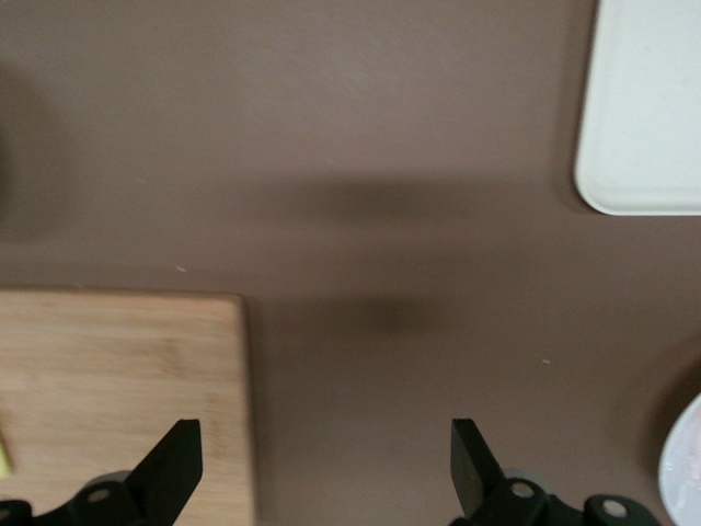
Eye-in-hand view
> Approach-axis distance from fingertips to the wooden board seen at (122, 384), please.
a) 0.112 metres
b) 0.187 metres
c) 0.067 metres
b
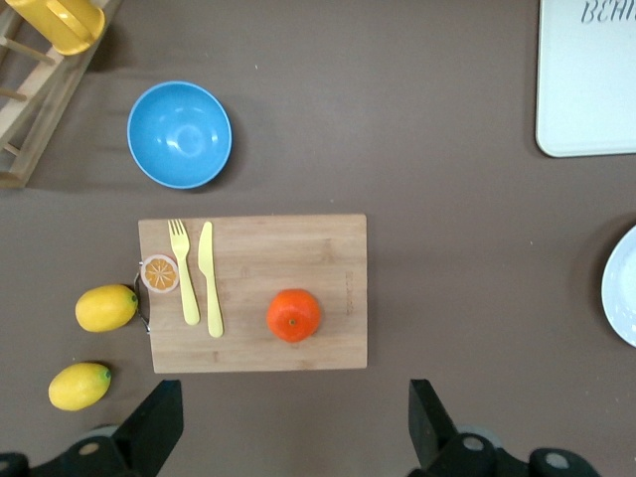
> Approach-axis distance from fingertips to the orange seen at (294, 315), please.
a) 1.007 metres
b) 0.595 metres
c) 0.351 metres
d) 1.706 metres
c
